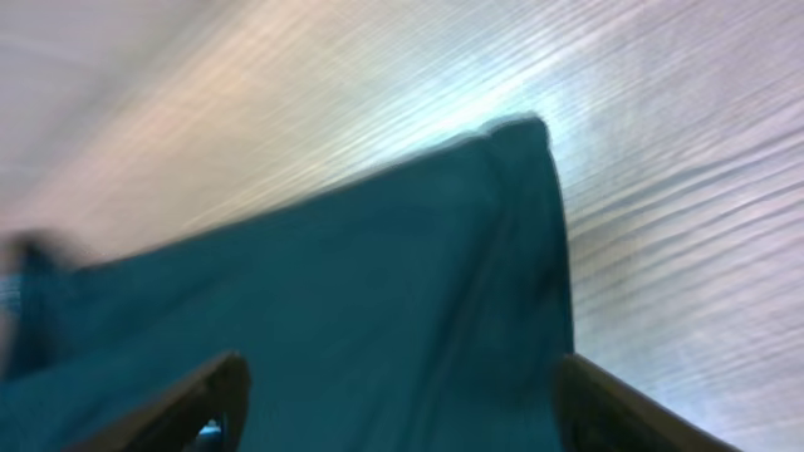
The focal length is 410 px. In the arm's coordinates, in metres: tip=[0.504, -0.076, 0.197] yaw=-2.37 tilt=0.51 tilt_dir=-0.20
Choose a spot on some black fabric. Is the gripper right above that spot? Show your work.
Black fabric: pixel (383, 293)
Going straight down, the gripper lands at: (484, 271)
Gap right in the image ≈ -0.073 m
Gap up in the image ≈ -0.019 m
Image right, in the arm's axes = (cos(yaw), sin(yaw)) = (cos(-2.37), sin(-2.37)) = (-0.717, -0.697)
Image up, in the arm's axes = (-sin(yaw), cos(yaw)) = (0.697, -0.717)
Move = gap right * image right + gap up * image up = -0.073 * (-0.717, -0.697) + (-0.019) * (0.697, -0.717) = (0.039, 0.065) m
Target = tip + move = (0.504, -0.076) + (0.039, 0.065) = (0.543, -0.011) m
Distance to move = sqrt(0.039^2 + 0.065^2) = 0.076 m
Lined up (within 0.02 m)? 0.076 >= 0.02, so no
